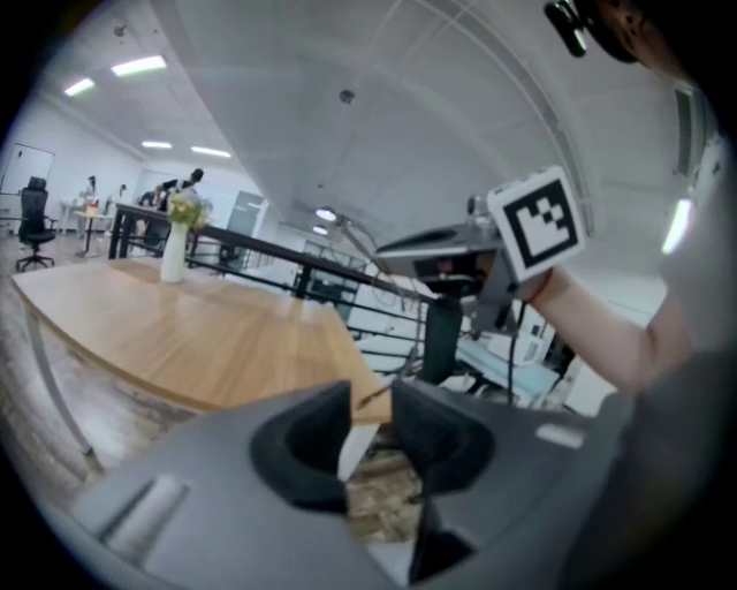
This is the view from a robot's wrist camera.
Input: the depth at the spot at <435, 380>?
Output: about 3.1 feet
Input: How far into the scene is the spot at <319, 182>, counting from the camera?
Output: about 13.4 feet
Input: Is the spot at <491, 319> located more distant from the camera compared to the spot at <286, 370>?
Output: no
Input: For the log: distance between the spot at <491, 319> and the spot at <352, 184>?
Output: about 15.9 feet
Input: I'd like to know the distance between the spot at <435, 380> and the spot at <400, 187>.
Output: about 14.2 feet
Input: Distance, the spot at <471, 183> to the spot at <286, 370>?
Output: about 14.7 feet
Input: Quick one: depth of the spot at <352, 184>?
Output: about 13.2 feet
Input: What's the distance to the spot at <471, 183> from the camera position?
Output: about 10.1 feet
